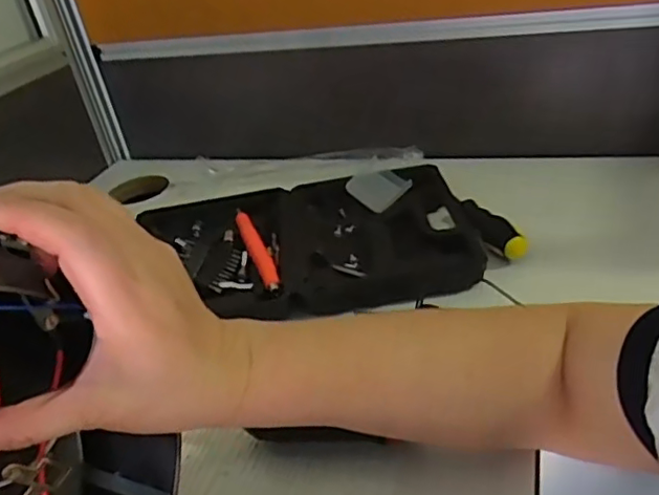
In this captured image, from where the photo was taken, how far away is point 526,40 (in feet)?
2.139

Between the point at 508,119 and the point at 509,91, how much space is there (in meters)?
0.035

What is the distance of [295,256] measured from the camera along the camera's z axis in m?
0.580

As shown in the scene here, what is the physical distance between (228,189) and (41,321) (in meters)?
0.515

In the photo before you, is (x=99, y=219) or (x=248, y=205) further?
(x=248, y=205)

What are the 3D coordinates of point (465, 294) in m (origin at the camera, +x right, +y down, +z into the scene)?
(0.119, 0.041, 0.526)

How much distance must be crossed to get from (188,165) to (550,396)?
24.94 inches

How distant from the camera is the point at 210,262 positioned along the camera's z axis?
2.005ft

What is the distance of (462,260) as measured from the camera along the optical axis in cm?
53.5

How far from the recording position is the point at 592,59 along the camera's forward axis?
64.7 centimetres

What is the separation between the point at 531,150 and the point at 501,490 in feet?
1.576

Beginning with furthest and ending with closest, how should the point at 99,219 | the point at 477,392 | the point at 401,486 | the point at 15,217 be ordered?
the point at 401,486, the point at 477,392, the point at 99,219, the point at 15,217

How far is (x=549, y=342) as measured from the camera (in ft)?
1.080

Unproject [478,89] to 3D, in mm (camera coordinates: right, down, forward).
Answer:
(169, -178, 685)

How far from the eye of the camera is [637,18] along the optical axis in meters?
0.606

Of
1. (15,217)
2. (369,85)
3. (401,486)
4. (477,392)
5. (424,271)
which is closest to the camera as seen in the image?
(15,217)

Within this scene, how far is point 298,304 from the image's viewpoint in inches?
20.69

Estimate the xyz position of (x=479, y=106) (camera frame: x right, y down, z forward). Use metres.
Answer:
(0.174, -0.163, 0.700)

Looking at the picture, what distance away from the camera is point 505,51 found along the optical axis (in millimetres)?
662

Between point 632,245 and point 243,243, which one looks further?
point 243,243

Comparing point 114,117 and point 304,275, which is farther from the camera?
point 114,117

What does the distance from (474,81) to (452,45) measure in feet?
0.156

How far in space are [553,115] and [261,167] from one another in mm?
362
